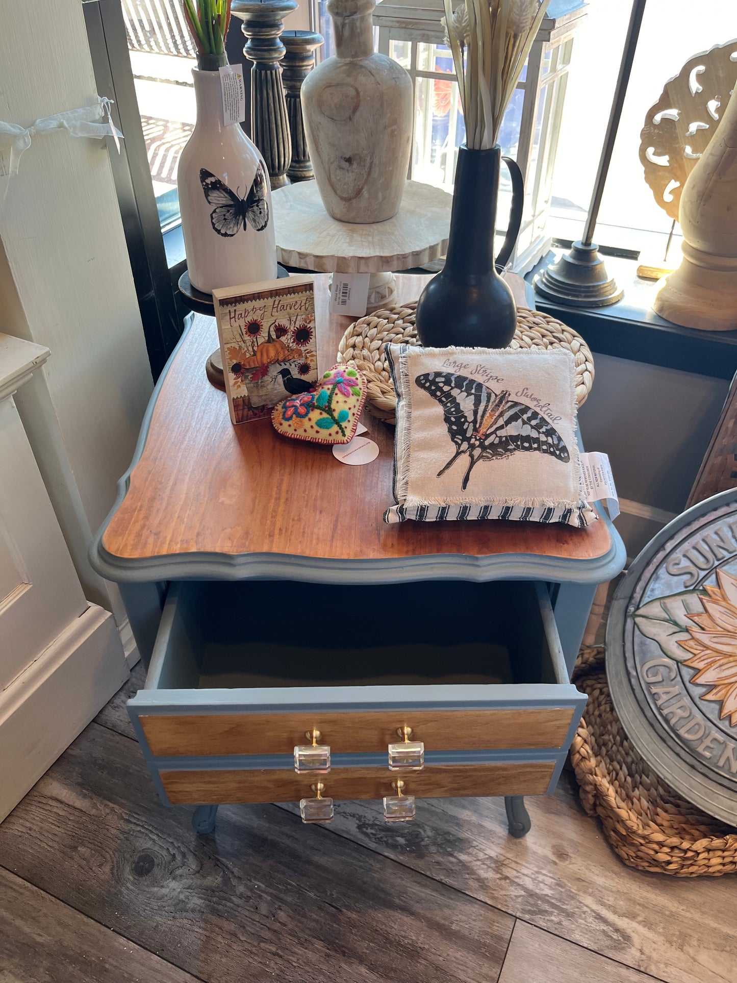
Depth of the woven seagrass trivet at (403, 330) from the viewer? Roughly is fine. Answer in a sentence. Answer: The woven seagrass trivet at (403, 330) is at a depth of 4 ft.
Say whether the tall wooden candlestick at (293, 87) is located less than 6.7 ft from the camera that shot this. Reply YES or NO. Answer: YES
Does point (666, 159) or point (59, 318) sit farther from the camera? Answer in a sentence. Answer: Of point (666, 159) and point (59, 318), the more remote from the camera is point (666, 159).
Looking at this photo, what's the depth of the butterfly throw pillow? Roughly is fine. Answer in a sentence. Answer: The range from the camera to the butterfly throw pillow is 3 ft.
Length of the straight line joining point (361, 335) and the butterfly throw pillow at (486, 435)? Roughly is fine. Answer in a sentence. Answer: The segment joining point (361, 335) and the butterfly throw pillow at (486, 435) has a length of 1 ft.
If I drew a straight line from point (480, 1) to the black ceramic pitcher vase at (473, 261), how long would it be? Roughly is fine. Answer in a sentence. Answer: The straight-line distance between point (480, 1) and the black ceramic pitcher vase at (473, 261) is 1 ft.
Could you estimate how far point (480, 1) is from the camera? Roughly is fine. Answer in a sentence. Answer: Looking through the camera, point (480, 1) is about 3 ft away.
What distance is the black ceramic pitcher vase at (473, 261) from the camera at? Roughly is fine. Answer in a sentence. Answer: In this image, the depth of the black ceramic pitcher vase at (473, 261) is roughly 4 ft.
